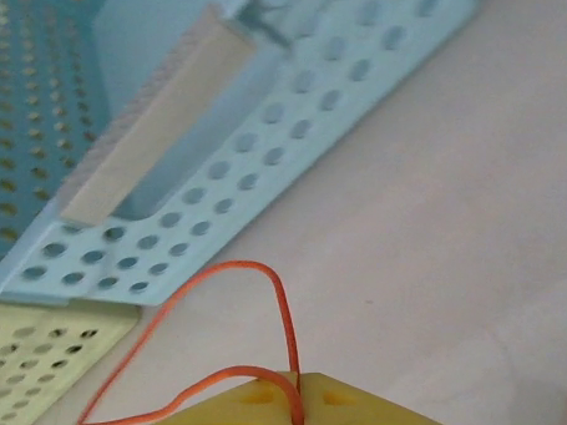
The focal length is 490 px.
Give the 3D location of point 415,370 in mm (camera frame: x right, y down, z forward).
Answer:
(41, 49, 150)

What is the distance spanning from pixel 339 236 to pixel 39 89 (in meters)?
0.214

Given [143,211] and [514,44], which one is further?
[143,211]

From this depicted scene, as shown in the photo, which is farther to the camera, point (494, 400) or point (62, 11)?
point (62, 11)

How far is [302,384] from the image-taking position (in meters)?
0.085

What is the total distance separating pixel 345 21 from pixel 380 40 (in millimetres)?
18

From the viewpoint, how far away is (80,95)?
31.7 centimetres

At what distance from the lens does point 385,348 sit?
0.522 ft

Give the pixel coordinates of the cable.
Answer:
(261, 279)

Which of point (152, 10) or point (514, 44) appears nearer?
point (514, 44)

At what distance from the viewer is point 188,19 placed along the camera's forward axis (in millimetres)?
295

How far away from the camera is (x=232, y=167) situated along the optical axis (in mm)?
177

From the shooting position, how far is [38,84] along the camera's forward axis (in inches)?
11.58

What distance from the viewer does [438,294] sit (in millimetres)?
152

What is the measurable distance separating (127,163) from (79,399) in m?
0.189

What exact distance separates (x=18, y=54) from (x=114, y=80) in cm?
5.9

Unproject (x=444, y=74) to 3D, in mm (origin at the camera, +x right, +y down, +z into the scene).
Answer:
(57, -49, 171)

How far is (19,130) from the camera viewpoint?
0.256 meters
